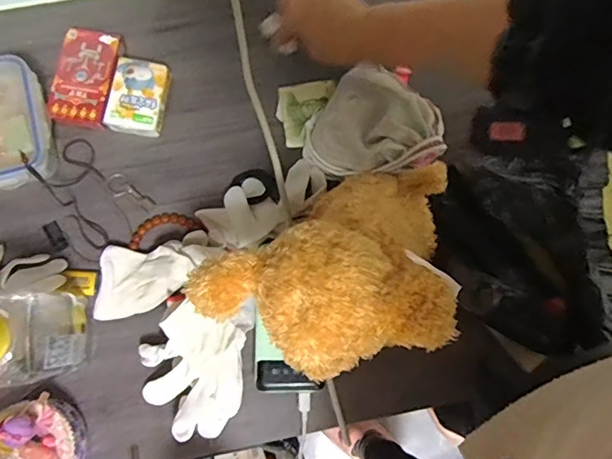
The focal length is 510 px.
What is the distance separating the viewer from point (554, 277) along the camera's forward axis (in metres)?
0.491

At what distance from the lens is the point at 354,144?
484mm

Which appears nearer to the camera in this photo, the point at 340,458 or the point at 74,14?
the point at 74,14

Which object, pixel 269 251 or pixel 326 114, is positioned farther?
pixel 326 114

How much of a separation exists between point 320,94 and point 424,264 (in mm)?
275

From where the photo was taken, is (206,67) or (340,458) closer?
(206,67)

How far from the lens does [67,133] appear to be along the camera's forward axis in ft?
1.820

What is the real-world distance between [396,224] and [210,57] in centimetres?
29.7

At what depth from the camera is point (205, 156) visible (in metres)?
0.543

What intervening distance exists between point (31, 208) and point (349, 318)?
38.6 cm

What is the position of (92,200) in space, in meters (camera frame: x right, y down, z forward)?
(-0.227, -0.031, 0.538)

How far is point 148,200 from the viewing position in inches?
21.11

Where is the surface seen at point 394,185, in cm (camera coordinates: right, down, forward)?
(8.1, -4.0, 46.4)

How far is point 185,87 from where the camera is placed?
22.21 inches

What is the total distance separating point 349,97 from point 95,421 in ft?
1.336

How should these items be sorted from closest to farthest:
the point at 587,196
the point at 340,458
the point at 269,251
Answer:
1. the point at 269,251
2. the point at 587,196
3. the point at 340,458

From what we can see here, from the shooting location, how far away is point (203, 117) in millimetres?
557

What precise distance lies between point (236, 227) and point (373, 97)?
18.7 cm

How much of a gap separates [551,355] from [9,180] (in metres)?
0.551

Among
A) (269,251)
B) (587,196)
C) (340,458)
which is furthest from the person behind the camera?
(340,458)

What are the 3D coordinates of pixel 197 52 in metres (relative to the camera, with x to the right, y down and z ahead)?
(-0.121, -0.198, 0.568)

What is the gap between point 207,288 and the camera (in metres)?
0.357

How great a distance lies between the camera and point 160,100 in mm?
538
